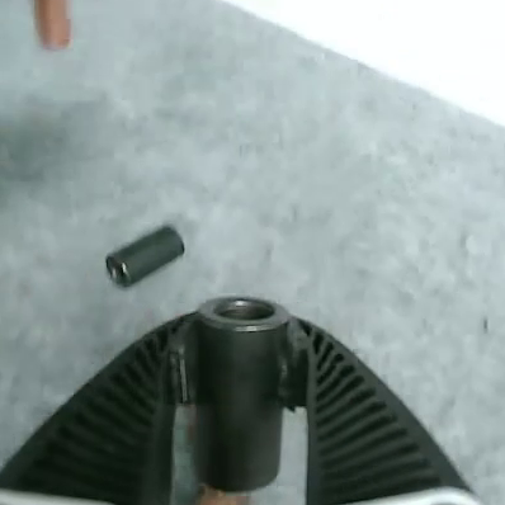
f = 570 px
<question>Give me the longest visible dimension of the loose sleeve at (145,255). Reply in plain English.</question>
<answer>The estimated length of the loose sleeve at (145,255) is 37 mm.</answer>
<question>Not the length, the width: how wide is the loose sleeve at (145,255)? Reply in plain English.</question>
<answer>Width-wise, the loose sleeve at (145,255) comes in at 17 mm.</answer>
<question>Is the loose sleeve at (145,255) or is the dark sleeve at (235,406) the farther one from the camera? Reply in plain English.</question>
<answer>Out of the loose sleeve at (145,255) and the dark sleeve at (235,406), the one further from the camera is the loose sleeve.</answer>
